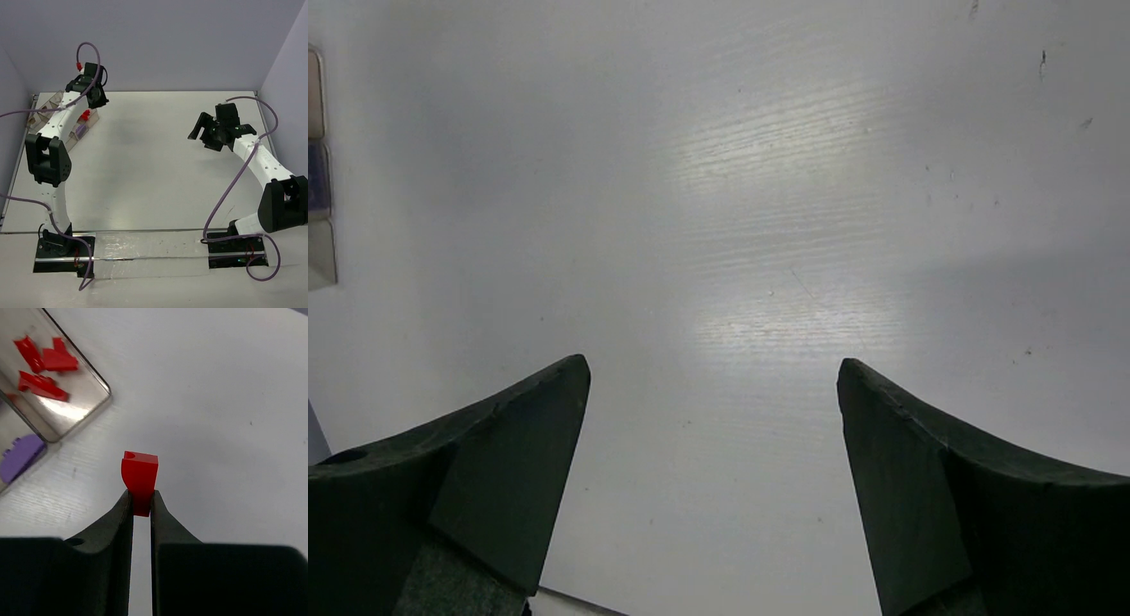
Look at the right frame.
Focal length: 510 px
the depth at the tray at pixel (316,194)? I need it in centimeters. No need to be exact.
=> Estimated at 47 cm.
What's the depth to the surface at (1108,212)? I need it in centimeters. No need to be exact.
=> Estimated at 20 cm.
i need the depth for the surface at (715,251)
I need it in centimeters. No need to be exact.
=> That's 29 cm.
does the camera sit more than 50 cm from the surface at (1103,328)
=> No.
